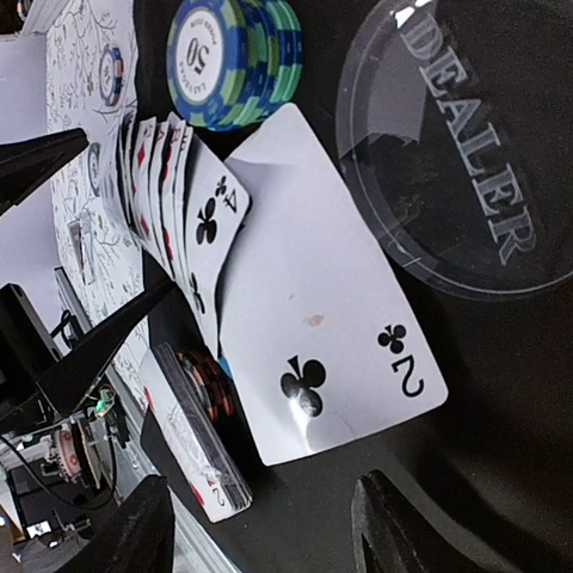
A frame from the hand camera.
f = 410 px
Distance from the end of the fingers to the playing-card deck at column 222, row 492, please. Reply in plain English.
The playing-card deck at column 222, row 492 sits 7.2cm from the gripper's fingertips.

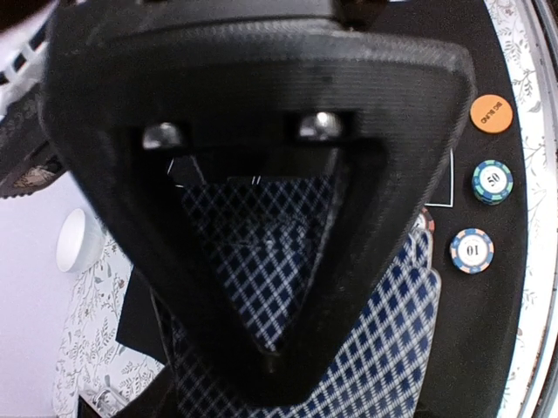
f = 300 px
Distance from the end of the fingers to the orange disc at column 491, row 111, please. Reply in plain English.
The orange disc at column 491, row 111 sits 32.0cm from the gripper's fingertips.

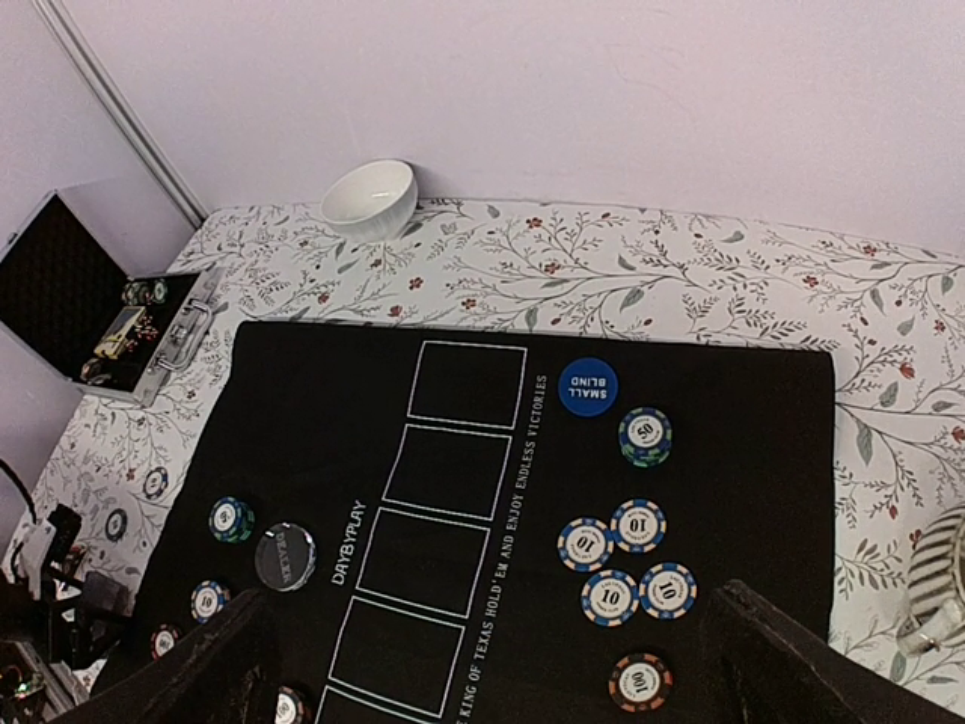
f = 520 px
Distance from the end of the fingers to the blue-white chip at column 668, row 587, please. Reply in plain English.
The blue-white chip at column 668, row 587 sits 27.0cm from the gripper's fingertips.

